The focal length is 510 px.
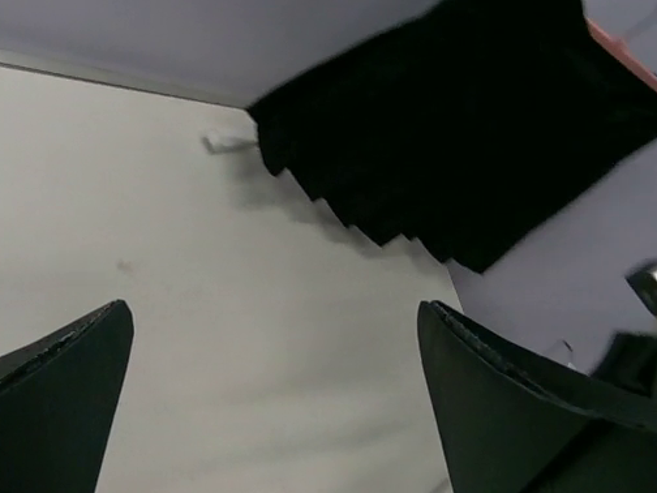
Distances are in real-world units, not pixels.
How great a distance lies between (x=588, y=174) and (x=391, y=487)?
488 mm

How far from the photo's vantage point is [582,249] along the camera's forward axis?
2.864ft

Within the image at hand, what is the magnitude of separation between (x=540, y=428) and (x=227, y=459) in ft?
1.80

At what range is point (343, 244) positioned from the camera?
0.83 m

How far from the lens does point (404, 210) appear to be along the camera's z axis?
74.8cm

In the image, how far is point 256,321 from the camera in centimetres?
66.4

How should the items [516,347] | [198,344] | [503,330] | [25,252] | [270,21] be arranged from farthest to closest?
[503,330], [270,21], [198,344], [25,252], [516,347]

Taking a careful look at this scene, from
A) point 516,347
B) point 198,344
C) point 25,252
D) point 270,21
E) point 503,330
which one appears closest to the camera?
point 516,347

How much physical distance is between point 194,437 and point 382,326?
0.36 metres

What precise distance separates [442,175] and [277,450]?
0.41 meters

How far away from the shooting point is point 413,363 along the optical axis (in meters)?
0.82

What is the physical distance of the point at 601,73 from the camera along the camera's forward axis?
0.56 meters

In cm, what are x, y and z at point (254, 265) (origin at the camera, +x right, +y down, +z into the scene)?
(-10.1, 2.6, 69.9)

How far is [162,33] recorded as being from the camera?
65.6 cm

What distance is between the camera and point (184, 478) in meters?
0.53

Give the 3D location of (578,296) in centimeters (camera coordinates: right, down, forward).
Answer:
(41.5, 8.4, 87.7)

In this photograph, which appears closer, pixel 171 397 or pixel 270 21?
pixel 171 397

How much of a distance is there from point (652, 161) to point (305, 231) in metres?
0.54

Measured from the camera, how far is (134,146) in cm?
65.2

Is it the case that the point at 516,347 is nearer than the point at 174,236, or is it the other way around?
the point at 516,347

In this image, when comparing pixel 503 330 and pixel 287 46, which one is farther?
pixel 503 330

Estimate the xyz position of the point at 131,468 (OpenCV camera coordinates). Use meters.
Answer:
(-0.198, 0.223, 0.495)

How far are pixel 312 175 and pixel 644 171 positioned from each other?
1.692 ft
